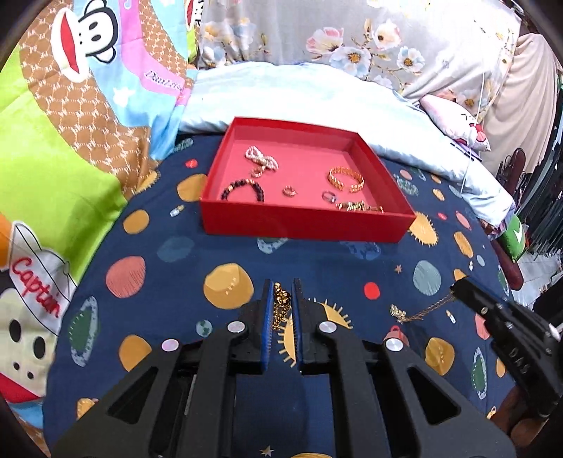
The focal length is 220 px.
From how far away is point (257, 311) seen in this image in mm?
89

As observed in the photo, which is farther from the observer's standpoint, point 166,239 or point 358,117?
point 358,117

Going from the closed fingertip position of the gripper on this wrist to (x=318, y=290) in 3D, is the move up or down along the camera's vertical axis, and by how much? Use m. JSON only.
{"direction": "down", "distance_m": 0.025}

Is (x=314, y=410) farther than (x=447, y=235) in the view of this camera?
No

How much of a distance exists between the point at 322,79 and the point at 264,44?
1.180 feet

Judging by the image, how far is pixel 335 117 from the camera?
0.458 m

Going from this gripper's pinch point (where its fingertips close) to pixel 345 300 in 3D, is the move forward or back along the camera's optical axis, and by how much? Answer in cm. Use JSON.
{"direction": "forward", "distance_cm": 6.7}

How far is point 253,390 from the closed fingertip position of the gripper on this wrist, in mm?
92

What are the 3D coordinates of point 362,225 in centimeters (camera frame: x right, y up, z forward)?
(8.8, 0.4, 22.4)

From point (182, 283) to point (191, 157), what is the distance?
0.229m

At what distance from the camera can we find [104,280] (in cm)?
16.3

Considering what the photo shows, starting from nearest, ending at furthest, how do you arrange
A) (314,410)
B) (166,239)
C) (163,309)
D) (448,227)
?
(314,410)
(163,309)
(166,239)
(448,227)

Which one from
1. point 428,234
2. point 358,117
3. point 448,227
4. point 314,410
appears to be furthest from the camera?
point 358,117

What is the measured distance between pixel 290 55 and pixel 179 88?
0.769 meters

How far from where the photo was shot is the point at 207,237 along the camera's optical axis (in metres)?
0.222

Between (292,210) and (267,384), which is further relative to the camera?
(292,210)

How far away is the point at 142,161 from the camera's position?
280mm

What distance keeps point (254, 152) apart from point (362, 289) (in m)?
0.259

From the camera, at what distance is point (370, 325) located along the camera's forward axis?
0.595 ft

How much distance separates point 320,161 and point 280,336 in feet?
0.964

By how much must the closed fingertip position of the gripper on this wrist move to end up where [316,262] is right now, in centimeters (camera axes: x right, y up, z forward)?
(3.7, 0.0, 9.0)

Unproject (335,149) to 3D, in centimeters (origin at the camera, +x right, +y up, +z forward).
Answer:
(10.7, 15.7, 40.2)

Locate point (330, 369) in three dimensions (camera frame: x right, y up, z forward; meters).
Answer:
(0.018, -0.050, 0.064)

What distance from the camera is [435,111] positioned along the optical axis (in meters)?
0.787

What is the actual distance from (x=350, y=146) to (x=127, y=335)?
0.458m

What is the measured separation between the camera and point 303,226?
22.1 centimetres

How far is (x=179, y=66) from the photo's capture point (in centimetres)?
42.8
